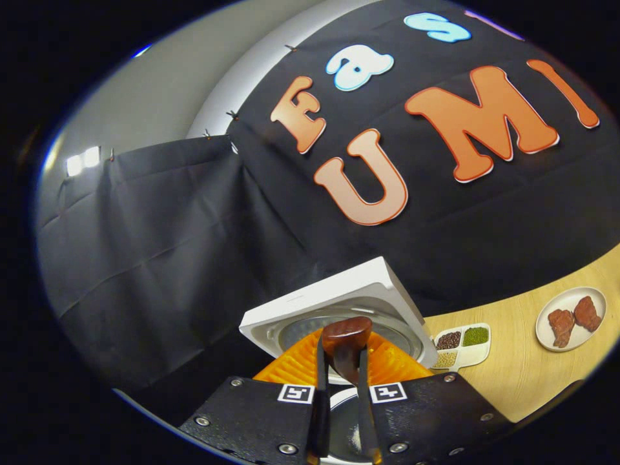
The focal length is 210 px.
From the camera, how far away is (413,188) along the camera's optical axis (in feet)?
1.79

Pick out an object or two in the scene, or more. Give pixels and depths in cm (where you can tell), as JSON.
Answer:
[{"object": "spoon handle", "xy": [345, 345], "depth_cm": 10.0}, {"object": "small plate", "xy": [569, 318]}]

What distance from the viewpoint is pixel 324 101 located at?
0.61m

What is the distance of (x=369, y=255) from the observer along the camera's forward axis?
77.0 centimetres

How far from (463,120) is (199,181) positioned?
3.371ft

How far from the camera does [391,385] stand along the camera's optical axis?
60mm

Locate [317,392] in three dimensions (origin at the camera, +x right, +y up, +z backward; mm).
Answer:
(-1, -80, -66)

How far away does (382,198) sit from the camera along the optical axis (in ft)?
2.07

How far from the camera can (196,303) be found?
0.57m

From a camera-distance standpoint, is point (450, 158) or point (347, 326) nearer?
point (347, 326)

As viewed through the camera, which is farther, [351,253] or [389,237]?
[351,253]

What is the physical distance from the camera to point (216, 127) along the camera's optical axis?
1.13 meters

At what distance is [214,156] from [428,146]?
3.308 ft

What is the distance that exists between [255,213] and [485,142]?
91.5 centimetres

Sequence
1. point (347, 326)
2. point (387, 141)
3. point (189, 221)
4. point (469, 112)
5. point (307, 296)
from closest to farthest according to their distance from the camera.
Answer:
point (347, 326), point (307, 296), point (469, 112), point (387, 141), point (189, 221)

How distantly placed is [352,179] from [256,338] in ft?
2.00

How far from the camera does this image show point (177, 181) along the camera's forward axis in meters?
0.77

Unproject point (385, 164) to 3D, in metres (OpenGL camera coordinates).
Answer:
(0.222, 0.238, -0.573)
